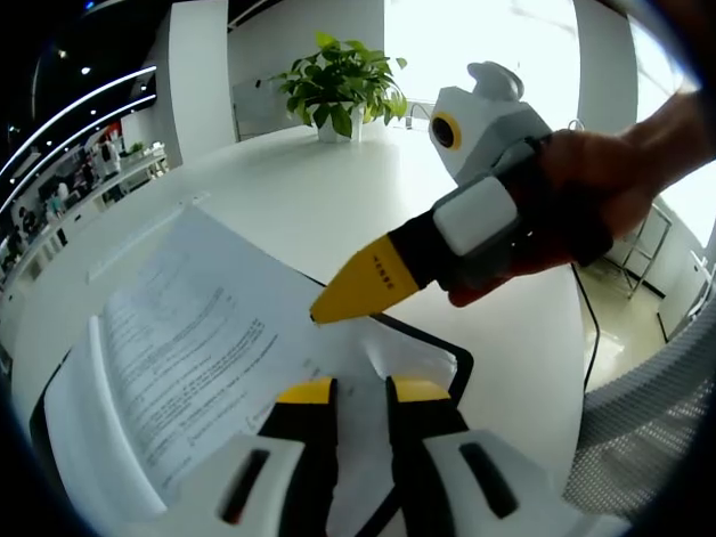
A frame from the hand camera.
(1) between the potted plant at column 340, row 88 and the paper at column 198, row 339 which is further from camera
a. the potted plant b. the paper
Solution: a. the potted plant
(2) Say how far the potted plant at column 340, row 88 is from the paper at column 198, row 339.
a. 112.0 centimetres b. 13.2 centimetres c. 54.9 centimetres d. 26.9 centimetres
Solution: c. 54.9 centimetres
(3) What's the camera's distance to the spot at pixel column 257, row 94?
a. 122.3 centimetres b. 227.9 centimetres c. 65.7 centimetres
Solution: b. 227.9 centimetres
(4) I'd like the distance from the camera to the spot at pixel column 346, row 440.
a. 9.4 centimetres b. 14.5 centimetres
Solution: a. 9.4 centimetres
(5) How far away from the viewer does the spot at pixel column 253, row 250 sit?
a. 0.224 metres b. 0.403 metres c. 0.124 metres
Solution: a. 0.224 metres
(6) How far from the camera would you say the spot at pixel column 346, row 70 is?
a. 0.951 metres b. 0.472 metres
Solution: b. 0.472 metres
